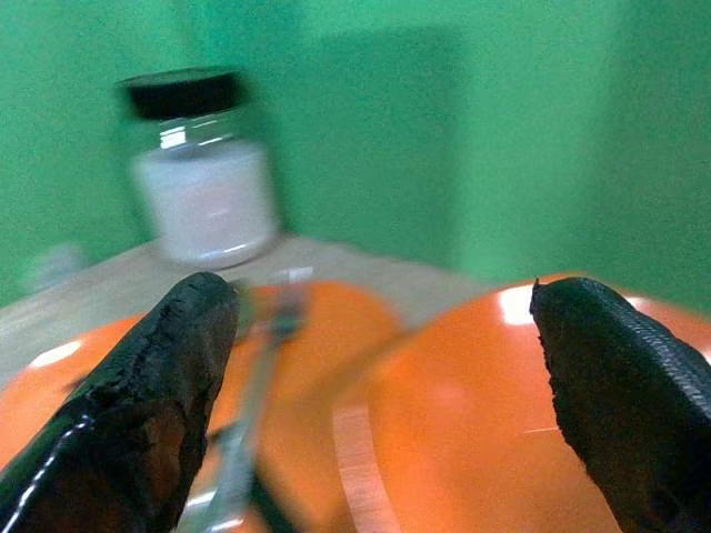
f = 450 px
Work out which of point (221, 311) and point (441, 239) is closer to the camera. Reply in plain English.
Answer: Depth-wise, of point (221, 311) and point (441, 239), the nearer is point (221, 311).
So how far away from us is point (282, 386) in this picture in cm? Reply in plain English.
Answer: Seen from the camera, point (282, 386) lies at a depth of 25 cm.
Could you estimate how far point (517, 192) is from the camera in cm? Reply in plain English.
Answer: By my estimate, point (517, 192) is 30 cm from the camera.
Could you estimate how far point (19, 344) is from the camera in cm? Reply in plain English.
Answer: The camera sees point (19, 344) at a depth of 32 cm.
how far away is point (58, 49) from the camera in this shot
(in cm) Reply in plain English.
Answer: The distance between the lens and point (58, 49) is 36 cm.
